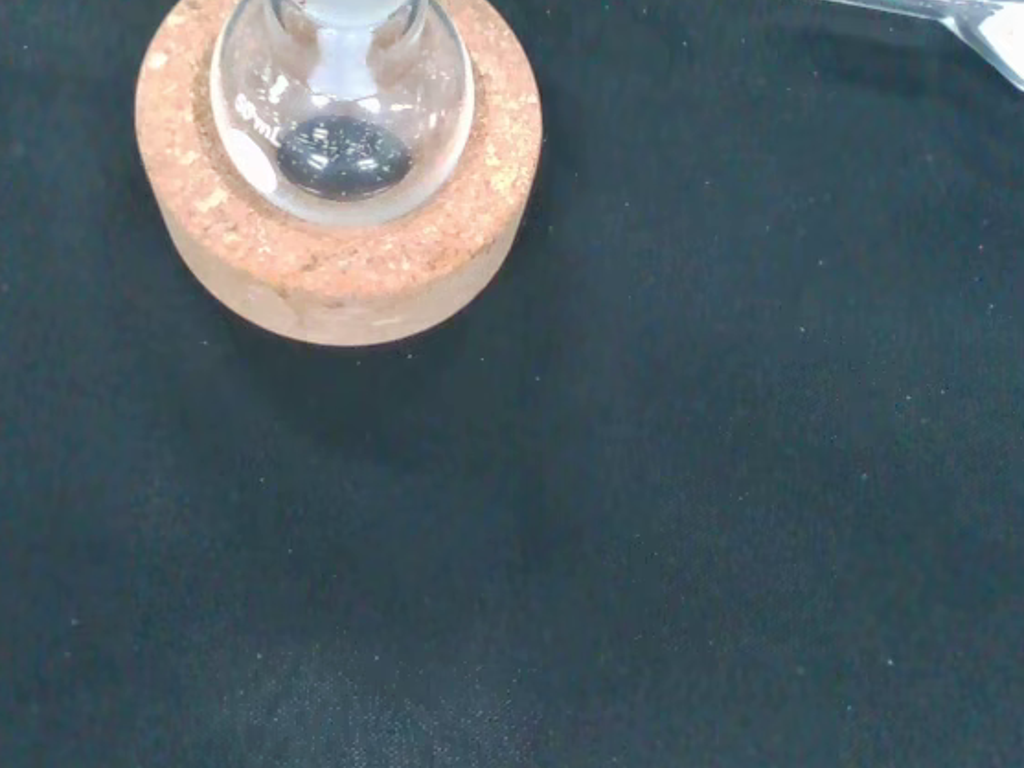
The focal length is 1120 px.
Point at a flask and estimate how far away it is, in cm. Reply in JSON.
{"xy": [342, 129], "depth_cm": 21.0}
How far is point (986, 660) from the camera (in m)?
0.23
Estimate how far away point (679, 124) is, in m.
0.26
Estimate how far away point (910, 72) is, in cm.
26.9
